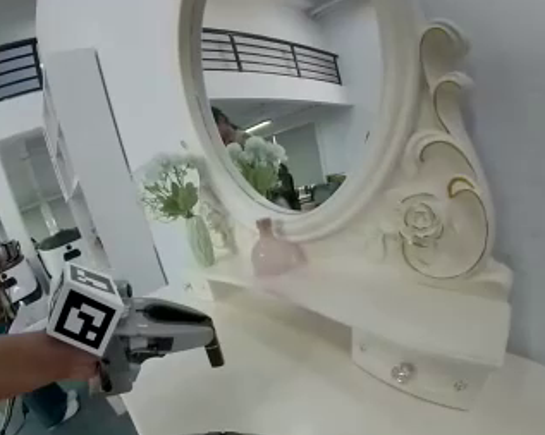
The distance from the camera to point (232, 282) comes out to five hundred eighteen millimetres.
The distance from the camera to point (301, 250) comes out to five hundred twenty-four millimetres.
The distance from the camera to point (105, 114) comes out to one thousand one hundred fifty-eight millimetres.
